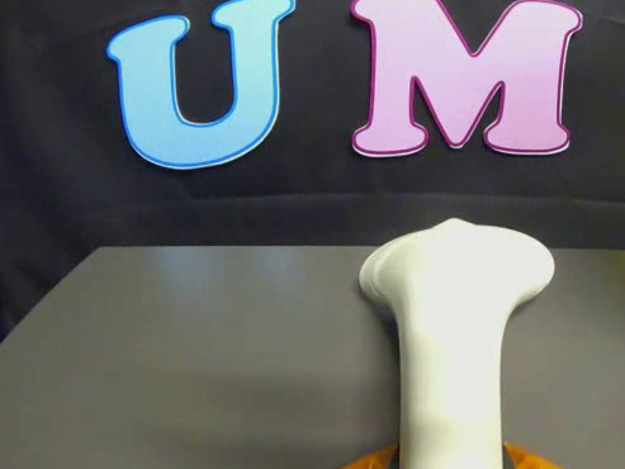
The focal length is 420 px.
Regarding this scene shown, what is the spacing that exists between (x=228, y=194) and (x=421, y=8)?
438 millimetres

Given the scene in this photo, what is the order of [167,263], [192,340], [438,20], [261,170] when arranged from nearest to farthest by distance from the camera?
1. [192,340]
2. [167,263]
3. [438,20]
4. [261,170]

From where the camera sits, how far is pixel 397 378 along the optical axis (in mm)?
190

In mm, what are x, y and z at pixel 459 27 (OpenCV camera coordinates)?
(181, -354, 511)

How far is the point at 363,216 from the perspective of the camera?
667 mm

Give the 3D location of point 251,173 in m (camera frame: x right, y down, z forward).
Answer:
(-0.101, -0.111, 0.658)

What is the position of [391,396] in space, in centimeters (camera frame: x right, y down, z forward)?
(3.3, 8.7, 18.0)

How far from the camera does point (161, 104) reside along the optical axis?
61.5cm

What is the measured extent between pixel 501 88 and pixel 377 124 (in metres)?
0.196

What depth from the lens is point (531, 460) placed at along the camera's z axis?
4.06 inches

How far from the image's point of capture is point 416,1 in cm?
50.6

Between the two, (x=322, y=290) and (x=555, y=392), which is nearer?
(x=555, y=392)

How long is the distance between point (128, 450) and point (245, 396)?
7.4 centimetres

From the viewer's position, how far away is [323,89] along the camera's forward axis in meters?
0.589

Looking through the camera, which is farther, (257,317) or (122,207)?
(122,207)

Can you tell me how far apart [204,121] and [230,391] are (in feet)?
1.747

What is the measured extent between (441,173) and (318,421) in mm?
526

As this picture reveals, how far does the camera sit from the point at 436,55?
53.5 centimetres

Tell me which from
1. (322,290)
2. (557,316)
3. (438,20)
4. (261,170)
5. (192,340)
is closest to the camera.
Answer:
(557,316)

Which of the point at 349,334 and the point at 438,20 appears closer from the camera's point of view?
the point at 349,334

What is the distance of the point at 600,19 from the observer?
45.4 cm

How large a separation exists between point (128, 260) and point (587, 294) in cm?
36.1

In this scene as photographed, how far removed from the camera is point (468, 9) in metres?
0.497
